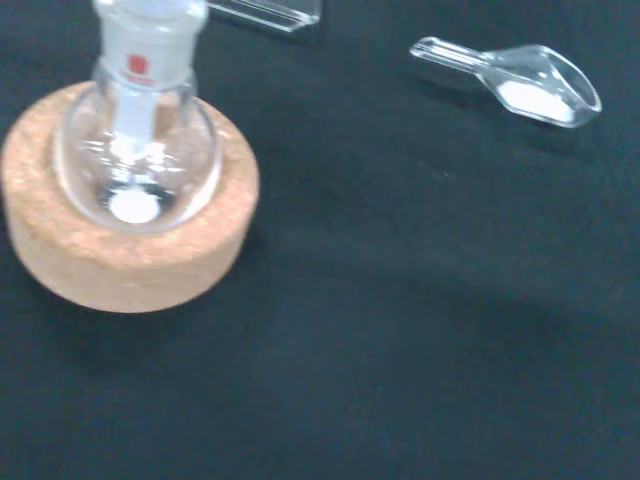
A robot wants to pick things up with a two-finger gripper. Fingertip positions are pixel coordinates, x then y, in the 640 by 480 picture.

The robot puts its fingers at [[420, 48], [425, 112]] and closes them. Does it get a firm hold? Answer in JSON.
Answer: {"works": false, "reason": "off_balance"}

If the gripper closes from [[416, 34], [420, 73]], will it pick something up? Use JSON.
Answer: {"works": false, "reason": "off_balance"}

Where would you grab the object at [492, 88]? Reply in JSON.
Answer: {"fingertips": [[491, 105], [492, 50]]}

